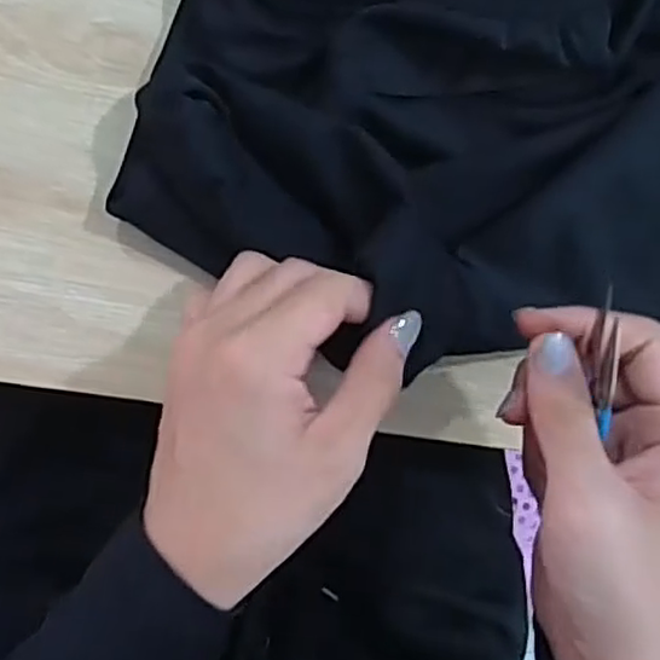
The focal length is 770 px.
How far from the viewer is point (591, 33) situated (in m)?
0.366

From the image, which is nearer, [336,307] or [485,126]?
[336,307]

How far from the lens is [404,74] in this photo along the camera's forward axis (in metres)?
0.361

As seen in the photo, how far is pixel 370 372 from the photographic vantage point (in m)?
0.316

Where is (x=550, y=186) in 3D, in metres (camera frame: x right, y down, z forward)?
(0.109, -0.071, 0.376)

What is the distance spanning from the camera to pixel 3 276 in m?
0.379

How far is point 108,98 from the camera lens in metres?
0.374

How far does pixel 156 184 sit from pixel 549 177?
0.620ft

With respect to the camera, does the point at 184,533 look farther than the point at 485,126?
No

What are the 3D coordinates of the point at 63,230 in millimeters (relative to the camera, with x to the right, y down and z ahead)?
(-130, -49, 379)

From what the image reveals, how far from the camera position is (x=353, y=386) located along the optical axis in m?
0.312

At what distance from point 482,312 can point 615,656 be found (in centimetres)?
15.3

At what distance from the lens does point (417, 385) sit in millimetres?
420

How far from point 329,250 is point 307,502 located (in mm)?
114

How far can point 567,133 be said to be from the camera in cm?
37.8

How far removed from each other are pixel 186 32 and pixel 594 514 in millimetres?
277

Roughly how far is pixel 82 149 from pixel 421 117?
165 millimetres

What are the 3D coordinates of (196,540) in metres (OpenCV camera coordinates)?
(-0.049, 0.078, 0.294)

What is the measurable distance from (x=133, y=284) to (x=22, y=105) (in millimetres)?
100

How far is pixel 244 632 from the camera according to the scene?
439 millimetres
